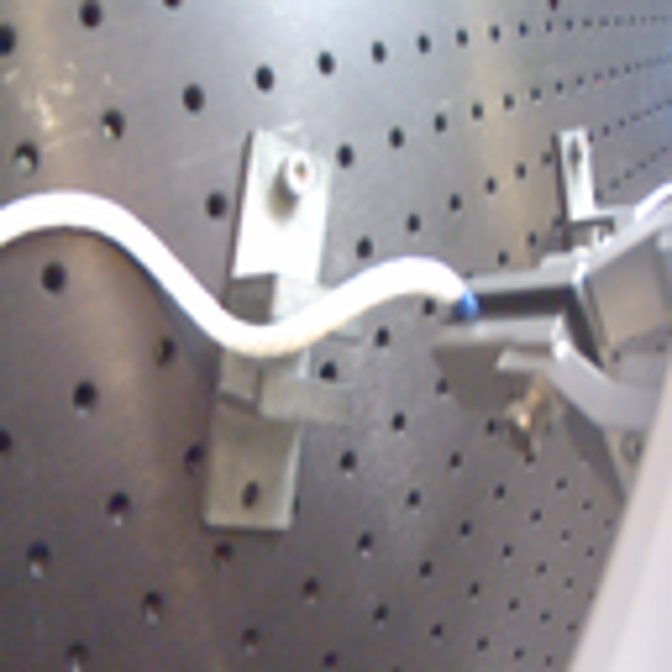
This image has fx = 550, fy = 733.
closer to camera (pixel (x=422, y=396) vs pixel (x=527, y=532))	pixel (x=422, y=396)
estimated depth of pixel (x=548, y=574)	27.4 cm
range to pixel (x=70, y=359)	13.3 cm
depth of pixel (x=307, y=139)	17.5 cm
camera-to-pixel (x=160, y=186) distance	14.7 cm
